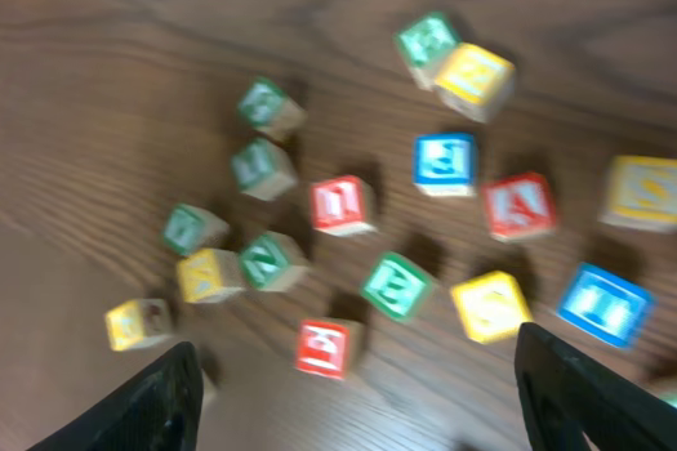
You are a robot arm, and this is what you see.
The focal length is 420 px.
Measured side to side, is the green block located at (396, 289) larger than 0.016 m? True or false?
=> true
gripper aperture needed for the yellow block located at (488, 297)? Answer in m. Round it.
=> 0.03 m
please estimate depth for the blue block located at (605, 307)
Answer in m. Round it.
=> 0.20 m
